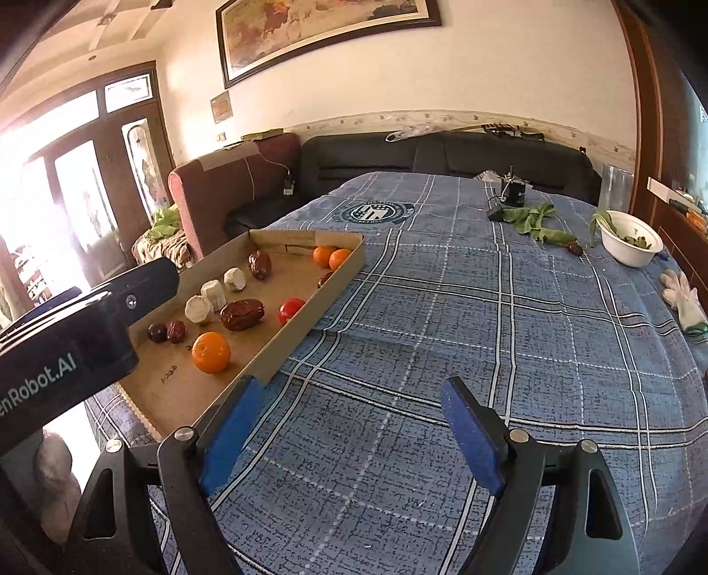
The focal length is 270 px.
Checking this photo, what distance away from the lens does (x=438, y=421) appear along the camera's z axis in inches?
6.79

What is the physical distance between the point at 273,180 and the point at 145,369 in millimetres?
1694

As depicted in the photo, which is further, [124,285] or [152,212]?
[152,212]

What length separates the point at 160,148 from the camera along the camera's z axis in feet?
7.61

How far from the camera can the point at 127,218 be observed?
7.235ft

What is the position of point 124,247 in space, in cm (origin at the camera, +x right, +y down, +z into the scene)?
(-256.1, -65.2, 224.6)

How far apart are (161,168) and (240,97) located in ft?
5.03

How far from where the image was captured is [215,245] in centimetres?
149.5

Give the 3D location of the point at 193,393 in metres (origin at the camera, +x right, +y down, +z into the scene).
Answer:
(-0.134, 0.076, 0.198)

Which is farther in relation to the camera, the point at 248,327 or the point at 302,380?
the point at 248,327

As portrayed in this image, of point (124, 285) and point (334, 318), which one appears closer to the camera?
point (124, 285)

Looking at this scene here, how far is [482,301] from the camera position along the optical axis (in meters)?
0.27

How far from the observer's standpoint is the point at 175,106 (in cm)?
206.7

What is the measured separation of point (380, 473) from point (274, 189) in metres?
1.82

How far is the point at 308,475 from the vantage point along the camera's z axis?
0.15 metres

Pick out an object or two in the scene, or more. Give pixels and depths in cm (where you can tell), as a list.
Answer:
- lone date (575, 249): 30.9 cm
- white bowl (629, 249)

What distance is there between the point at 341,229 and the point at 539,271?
0.32 m

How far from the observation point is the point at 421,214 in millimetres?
469
